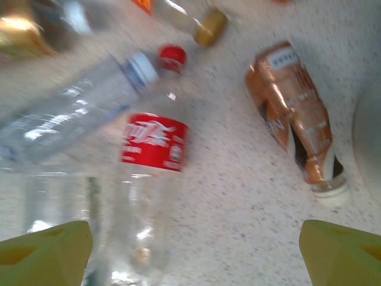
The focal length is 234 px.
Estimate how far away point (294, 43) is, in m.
0.278
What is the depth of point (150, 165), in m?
0.202
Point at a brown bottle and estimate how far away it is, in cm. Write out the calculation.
Pixel: (294, 119)
Edge pixels: (263, 51), (339, 204)
Apparent size = sqrt((339 - 263)^2 + (204 - 51)^2) = 171 px
True size: about 16.3 cm
Distance = focal length * true size / apparent size = 234 * 16.3 / 171 = 22.3 cm
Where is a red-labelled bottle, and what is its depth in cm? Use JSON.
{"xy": [152, 179], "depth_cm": 26.1}
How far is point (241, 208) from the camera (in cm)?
25.2
